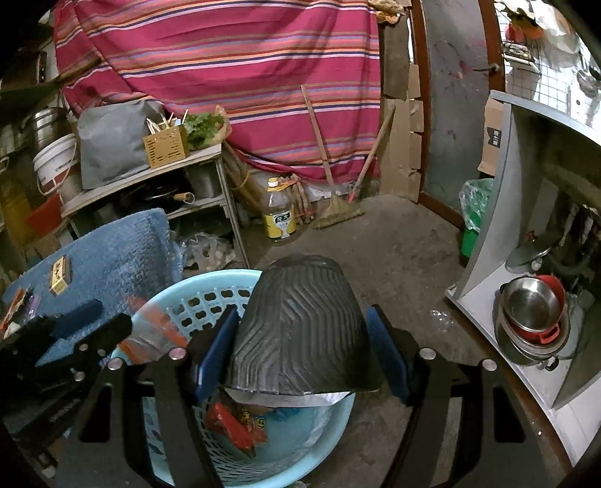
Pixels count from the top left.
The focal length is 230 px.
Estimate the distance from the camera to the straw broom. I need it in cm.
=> about 130.0 cm
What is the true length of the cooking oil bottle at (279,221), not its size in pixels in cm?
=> about 30.9 cm
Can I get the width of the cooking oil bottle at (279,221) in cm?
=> about 14.5 cm
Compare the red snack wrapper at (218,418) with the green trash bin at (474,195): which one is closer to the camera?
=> the red snack wrapper
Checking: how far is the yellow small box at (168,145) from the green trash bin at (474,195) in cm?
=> about 107.9 cm
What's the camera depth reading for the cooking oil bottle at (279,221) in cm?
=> about 109.1 cm
